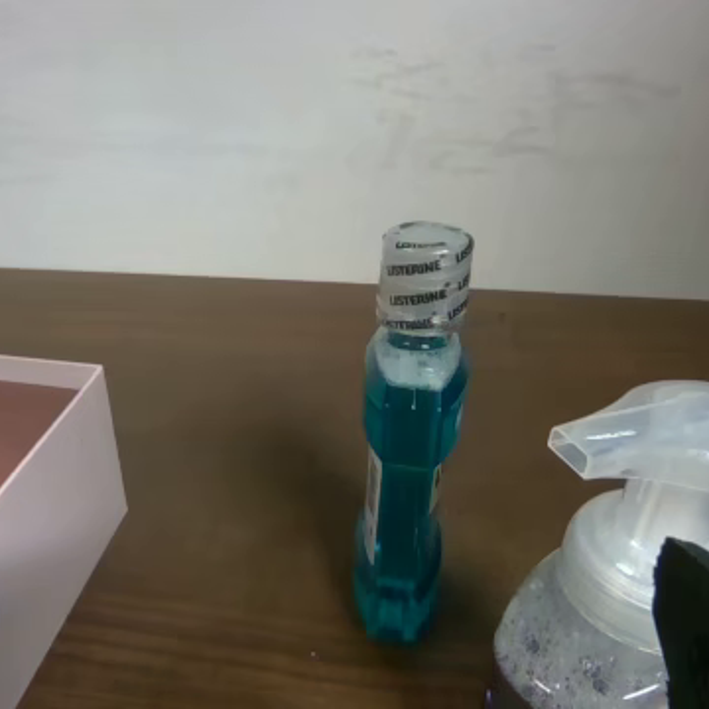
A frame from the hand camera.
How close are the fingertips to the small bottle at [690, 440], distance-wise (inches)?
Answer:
approx. 4 in
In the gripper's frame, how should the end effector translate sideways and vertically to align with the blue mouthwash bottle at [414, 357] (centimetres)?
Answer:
4 cm to the right, then 2 cm down
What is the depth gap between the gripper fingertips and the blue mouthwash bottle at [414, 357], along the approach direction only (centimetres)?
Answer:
approx. 12 cm
